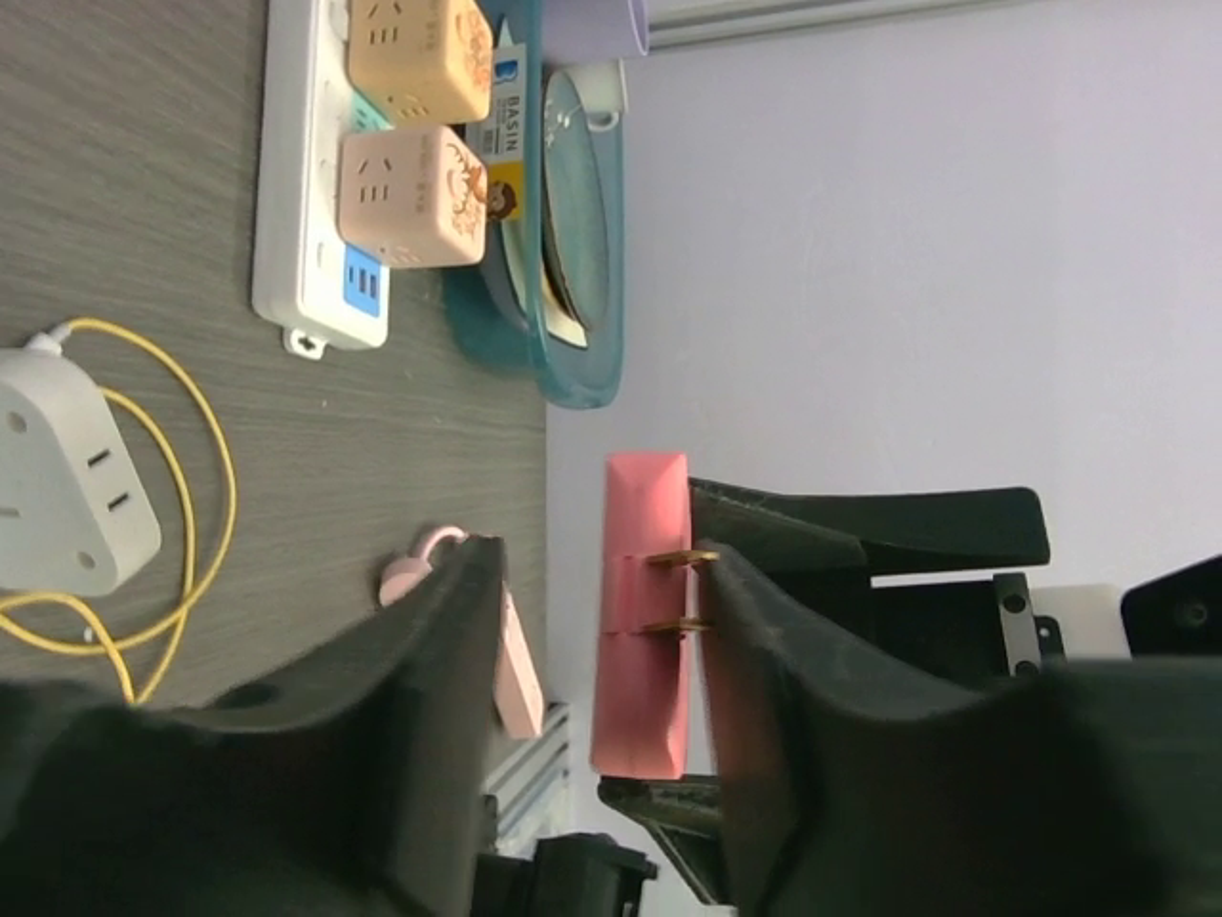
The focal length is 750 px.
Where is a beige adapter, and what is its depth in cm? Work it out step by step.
Pixel: (417, 56)
Edge pixels: (348, 63), (491, 63)
Size in the image = 491 − 348 = 143 px
Physical size ≈ 7.7 cm
Distance from the camera = focal length × physical size ÷ size in the image = 750 × 7.7 ÷ 143 = 40.4 cm
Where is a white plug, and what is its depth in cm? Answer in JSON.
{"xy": [79, 520], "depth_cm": 18.5}
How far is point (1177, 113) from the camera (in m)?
0.687
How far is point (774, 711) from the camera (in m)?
0.064
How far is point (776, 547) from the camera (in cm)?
21.2
